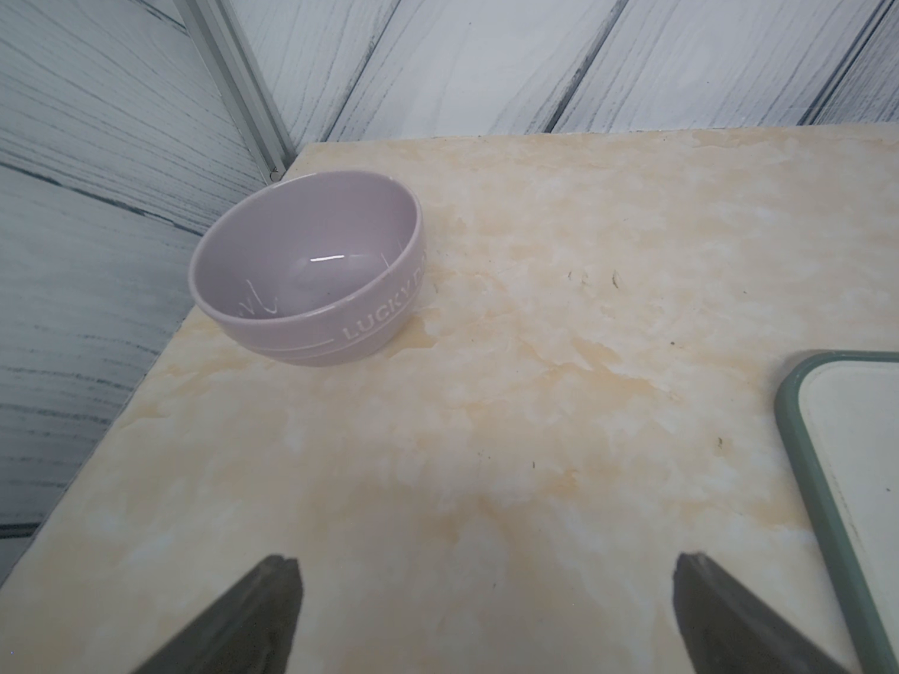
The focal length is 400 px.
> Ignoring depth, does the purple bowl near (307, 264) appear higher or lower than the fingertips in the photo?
higher
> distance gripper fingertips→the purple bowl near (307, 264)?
0.198 metres
